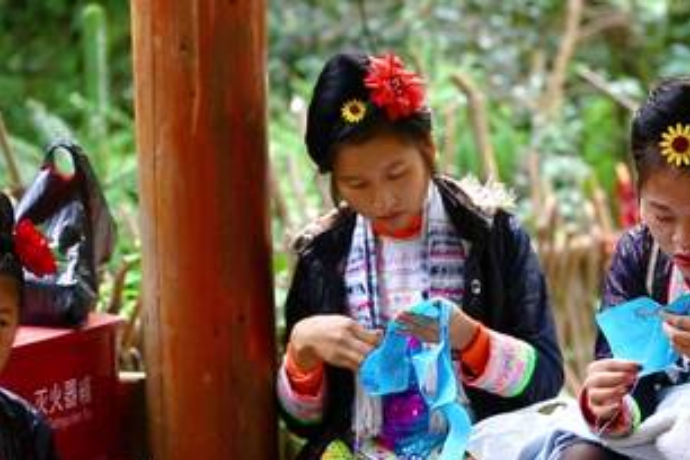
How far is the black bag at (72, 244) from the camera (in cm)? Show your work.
Endpoints: (59, 140), (72, 326)
Real span: about 40.2 cm
Apparent span = sqrt((72 - 59)^2 + (326 - 140)^2) = 186 px
Focal length: about 1810 px
Depth = focal length * real span / apparent span = 1810 * 40.2 / 186 = 391.2 cm
